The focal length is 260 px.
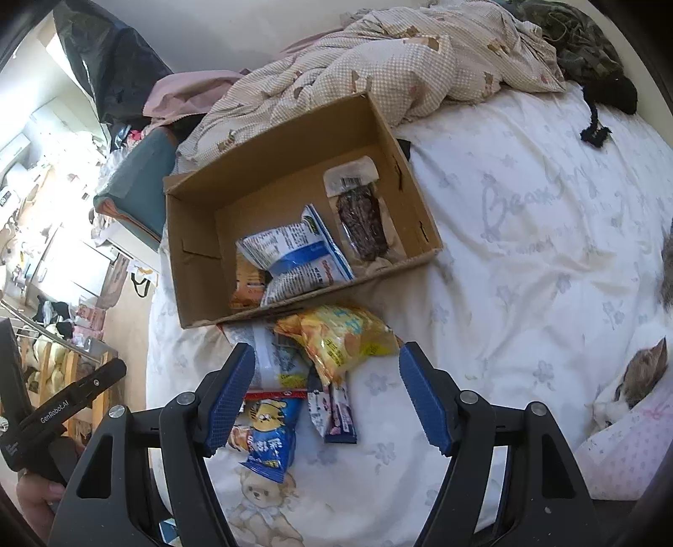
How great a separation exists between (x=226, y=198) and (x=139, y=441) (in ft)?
1.152

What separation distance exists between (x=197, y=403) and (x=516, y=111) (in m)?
0.583

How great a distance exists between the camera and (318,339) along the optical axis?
20.9 cm

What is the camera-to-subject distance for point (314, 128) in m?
0.259

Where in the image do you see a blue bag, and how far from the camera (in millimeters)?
[269, 437], 196 millimeters

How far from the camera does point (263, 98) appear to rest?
1.835 ft

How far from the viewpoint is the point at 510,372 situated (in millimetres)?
180

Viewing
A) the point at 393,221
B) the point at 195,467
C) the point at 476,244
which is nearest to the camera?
the point at 195,467

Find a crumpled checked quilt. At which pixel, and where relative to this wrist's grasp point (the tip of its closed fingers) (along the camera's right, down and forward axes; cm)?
(399, 63), offset (12.1, -39.5, 17.6)

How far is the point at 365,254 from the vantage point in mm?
297

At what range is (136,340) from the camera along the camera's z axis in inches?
49.91

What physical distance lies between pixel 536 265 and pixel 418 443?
0.209 m

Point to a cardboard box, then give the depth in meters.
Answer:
(202, 269), 0.322 meters

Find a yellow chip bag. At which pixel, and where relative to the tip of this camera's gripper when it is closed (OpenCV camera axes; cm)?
[340, 336], offset (1.0, 0.9, 7.5)

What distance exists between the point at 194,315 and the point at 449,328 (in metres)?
0.282

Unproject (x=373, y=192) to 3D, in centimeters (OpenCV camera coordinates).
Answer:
(5.8, -10.7, 30.1)

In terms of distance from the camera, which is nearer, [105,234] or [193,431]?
[193,431]

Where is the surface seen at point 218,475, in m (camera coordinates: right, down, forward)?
(-0.132, 0.241, 0.231)

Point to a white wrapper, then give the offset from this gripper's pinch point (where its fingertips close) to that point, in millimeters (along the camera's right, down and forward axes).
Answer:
[269,357], offset (-55, 38, 109)

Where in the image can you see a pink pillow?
[623, 455]

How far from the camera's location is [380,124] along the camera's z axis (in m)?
0.229

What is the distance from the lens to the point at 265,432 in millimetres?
199

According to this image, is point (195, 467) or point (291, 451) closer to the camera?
point (195, 467)
